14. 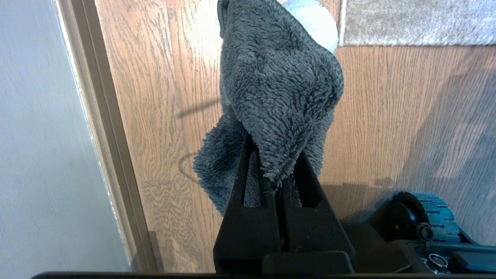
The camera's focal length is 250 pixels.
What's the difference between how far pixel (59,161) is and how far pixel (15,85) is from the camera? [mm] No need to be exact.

69

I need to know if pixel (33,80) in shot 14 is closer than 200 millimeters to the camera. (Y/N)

N

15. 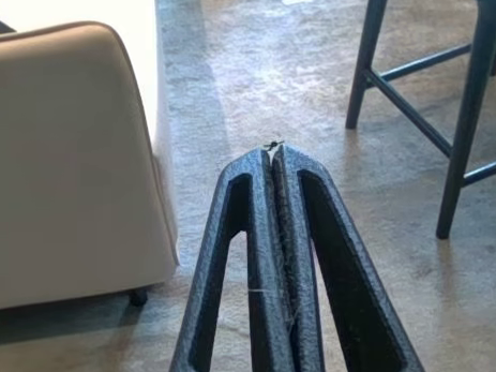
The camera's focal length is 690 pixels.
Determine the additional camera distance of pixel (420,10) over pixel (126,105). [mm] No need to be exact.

1009

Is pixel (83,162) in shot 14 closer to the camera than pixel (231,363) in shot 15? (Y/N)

Y

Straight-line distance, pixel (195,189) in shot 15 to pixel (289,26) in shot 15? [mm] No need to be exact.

625

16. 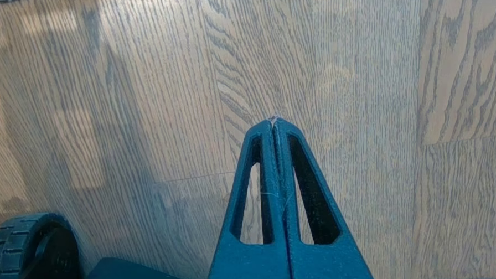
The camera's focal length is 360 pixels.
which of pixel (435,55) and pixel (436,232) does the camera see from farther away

pixel (436,232)

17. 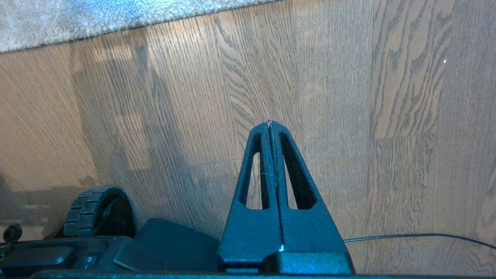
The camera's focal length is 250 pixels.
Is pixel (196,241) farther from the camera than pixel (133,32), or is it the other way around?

pixel (196,241)

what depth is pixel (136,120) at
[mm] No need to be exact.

480

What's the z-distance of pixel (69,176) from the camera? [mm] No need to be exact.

538

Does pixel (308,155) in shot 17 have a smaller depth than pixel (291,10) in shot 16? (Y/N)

N

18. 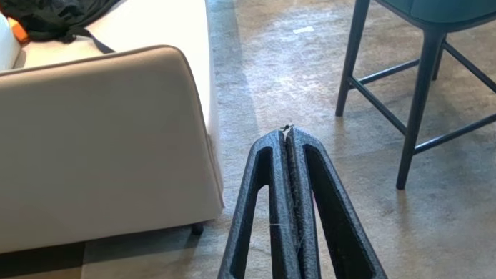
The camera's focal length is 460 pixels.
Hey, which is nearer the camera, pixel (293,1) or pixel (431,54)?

pixel (431,54)

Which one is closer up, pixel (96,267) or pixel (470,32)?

pixel (96,267)

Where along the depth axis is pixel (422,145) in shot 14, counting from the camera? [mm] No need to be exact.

504

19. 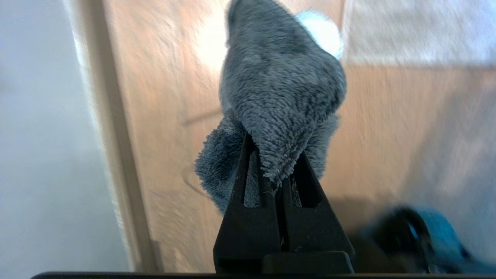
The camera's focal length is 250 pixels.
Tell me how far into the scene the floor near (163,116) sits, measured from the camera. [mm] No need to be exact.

500

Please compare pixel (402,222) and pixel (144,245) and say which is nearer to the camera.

pixel (402,222)

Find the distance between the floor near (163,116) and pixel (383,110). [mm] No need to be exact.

427

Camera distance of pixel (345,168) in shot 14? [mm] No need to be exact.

530

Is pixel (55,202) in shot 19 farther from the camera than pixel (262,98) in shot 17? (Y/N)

N

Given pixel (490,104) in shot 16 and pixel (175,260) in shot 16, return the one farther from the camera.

pixel (175,260) in shot 16

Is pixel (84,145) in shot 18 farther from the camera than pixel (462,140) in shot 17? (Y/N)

Y

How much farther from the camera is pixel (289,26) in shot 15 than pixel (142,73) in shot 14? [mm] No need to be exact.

1442

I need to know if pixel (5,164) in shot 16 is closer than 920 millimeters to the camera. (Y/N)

Y

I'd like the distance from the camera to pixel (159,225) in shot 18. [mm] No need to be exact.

1187

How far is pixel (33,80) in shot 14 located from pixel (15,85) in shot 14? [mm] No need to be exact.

23

